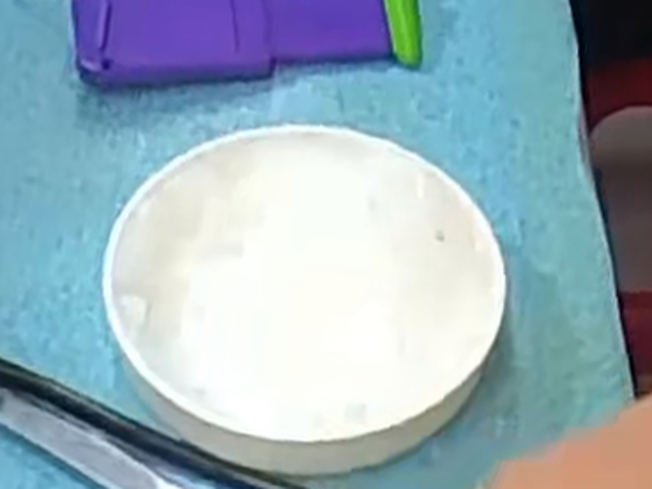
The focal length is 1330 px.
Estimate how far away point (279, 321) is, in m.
0.361
